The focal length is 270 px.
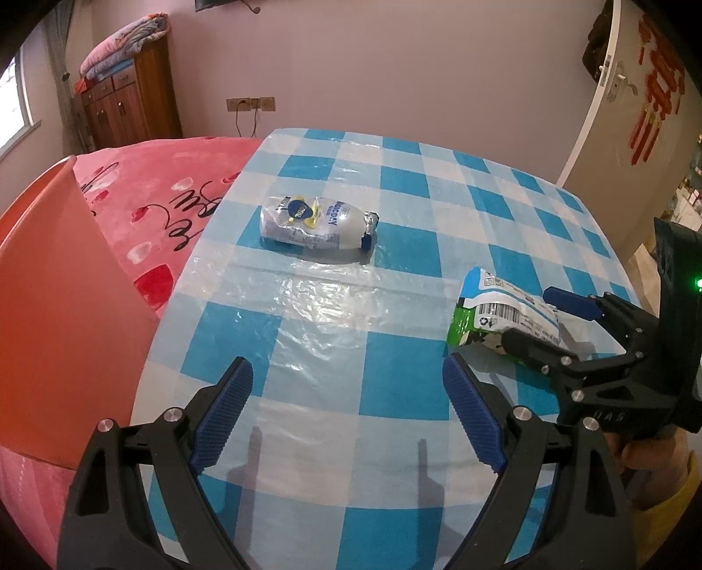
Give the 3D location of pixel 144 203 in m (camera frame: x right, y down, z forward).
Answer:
(-0.421, -0.172, 0.423)

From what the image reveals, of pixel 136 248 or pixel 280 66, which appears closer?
pixel 136 248

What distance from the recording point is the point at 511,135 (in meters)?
1.045

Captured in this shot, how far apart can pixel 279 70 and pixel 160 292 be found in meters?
1.408

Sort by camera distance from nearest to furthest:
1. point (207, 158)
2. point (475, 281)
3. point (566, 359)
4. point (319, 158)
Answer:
point (566, 359) < point (475, 281) < point (319, 158) < point (207, 158)

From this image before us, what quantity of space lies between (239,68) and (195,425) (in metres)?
1.746

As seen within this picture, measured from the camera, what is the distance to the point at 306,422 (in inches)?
5.42

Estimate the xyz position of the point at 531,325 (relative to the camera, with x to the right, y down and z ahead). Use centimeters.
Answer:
(12.7, 2.7, 15.3)

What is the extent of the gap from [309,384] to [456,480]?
0.359ft

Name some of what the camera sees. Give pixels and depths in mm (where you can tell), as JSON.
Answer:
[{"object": "orange bin", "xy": [57, 307]}, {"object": "wooden cabinet", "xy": [131, 105]}, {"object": "pink blanket", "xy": [166, 188], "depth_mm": 449}, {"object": "crumpled silver-white pouch", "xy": [316, 223], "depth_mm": 207}]

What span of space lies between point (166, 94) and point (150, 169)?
141.2cm

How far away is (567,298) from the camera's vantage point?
0.570ft

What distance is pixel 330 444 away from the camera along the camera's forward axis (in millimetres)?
131

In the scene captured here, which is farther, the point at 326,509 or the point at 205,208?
the point at 205,208

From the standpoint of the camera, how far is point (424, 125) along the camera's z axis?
1180 mm

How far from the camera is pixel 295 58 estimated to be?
3.300ft

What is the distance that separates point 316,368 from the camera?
0.518 ft

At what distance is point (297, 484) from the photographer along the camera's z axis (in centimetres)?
11.5
